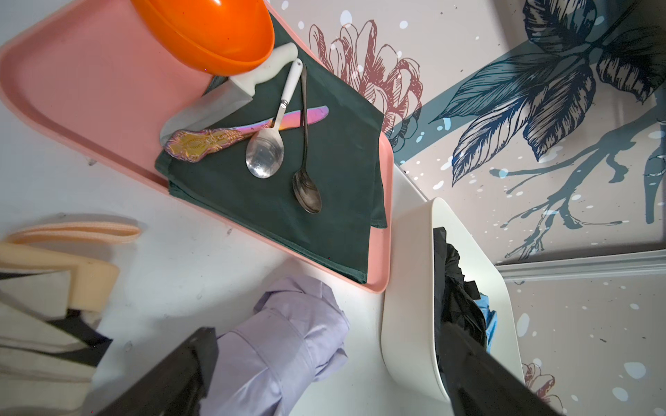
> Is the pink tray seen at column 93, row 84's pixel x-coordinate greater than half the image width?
No.
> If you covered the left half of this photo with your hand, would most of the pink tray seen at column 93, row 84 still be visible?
No.
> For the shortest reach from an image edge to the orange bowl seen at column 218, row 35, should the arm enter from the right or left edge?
Left.
